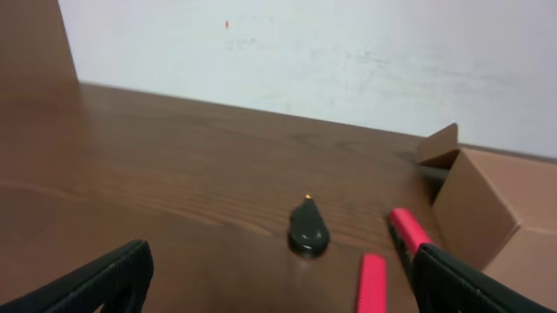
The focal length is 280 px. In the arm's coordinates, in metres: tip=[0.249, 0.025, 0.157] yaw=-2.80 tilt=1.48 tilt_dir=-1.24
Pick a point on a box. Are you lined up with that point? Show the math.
Box: at (496, 201)
Spot straight below the gripper: below the image
Gap right in the image ≈ 0.221 m
Gap up in the image ≈ 0.146 m
Image right, in the arm's axes = (cos(yaw), sin(yaw)) = (cos(-2.80), sin(-2.80)) = (-0.942, -0.335)
Image up, in the arm's axes = (-sin(yaw), cos(yaw)) = (0.335, -0.942)
Move = gap right · image right + gap up · image up = 0.221 · (-0.942, -0.335) + 0.146 · (0.335, -0.942) = (-0.159, -0.212) m
Goal = tip + move = (0.249, 0.025) + (-0.159, -0.212) = (0.090, -0.187) m
Length of the move = √((-0.159)² + (-0.212)²) = 0.265 m
Lined up (within 0.02 m)? 0.265 ≥ 0.02, so no
